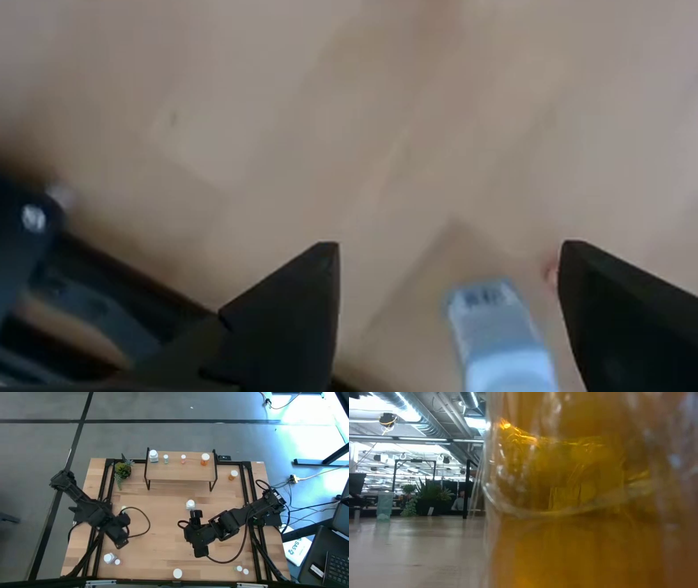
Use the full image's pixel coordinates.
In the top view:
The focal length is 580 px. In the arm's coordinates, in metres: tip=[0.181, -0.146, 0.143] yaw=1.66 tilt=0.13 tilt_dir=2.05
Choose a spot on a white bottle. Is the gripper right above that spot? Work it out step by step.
White bottle: at (503, 389)
Where the gripper would land: (377, 110)
Error right in the image: about 0.044 m
Error up in the image: about -0.099 m
Image right, in the arm's axes = (cos(yaw), sin(yaw)) = (cos(1.66), sin(1.66)) = (-0.089, 0.996)
Image up, in the arm's axes = (-sin(yaw), cos(yaw)) = (-0.996, -0.089)
Move = error right * image right + error up * image up = 0.044 * (-0.089, 0.996) + (-0.099) * (-0.996, -0.089) = (0.095, 0.053) m
Goal = tip + move = (0.181, -0.146) + (0.095, 0.053) = (0.276, -0.093) m
Distance to move = sqrt(0.095^2 + 0.053^2) = 0.109 m
Lined up (within 0.02 m)? 0.109 >= 0.02, so no
